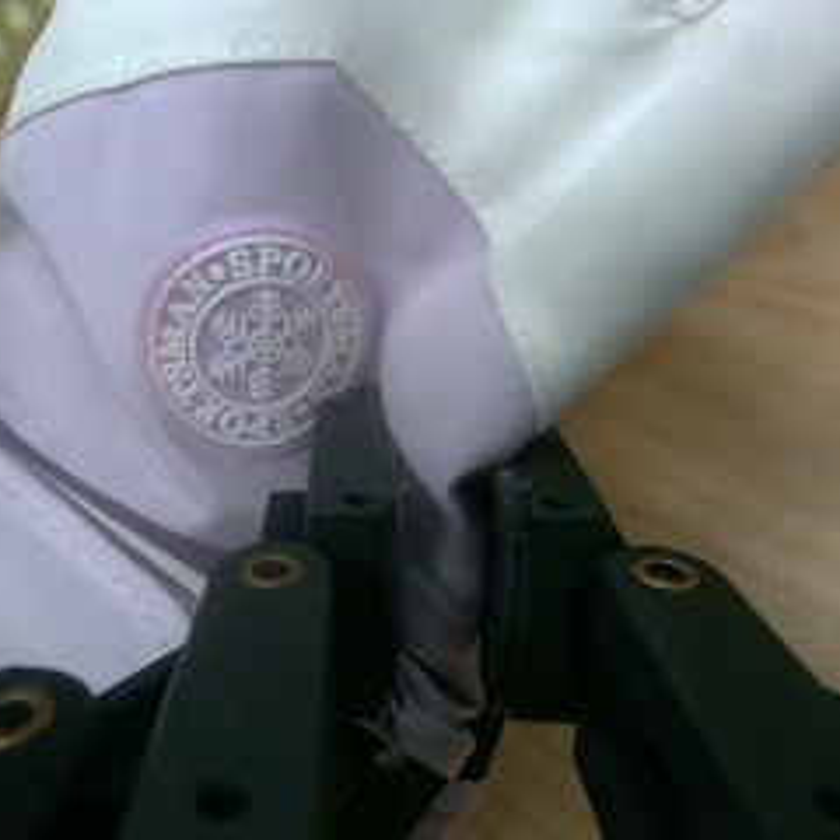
In this image, is the snowflake badge at 253,320 narrower than 6 cm? Yes or no?
=> yes
Depth reading at the snowflake badge at 253,320?
=> 8.4 cm
